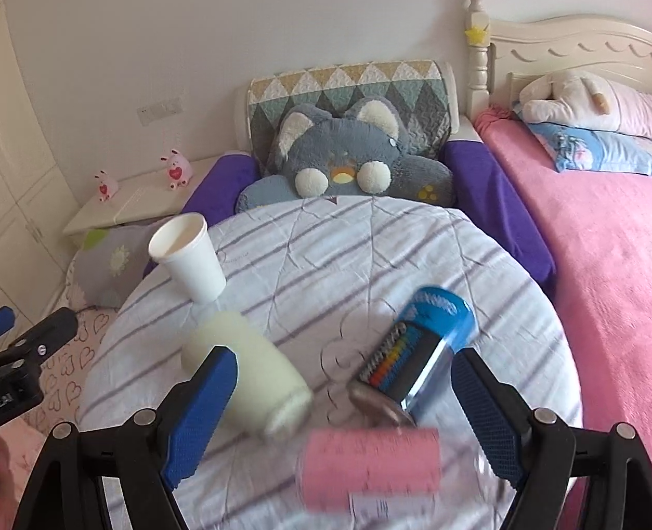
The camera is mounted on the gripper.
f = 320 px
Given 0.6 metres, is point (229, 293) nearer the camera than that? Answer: yes
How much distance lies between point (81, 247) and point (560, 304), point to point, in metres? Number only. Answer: 1.660
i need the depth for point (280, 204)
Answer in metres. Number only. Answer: 0.505
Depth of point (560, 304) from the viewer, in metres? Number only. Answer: 0.511
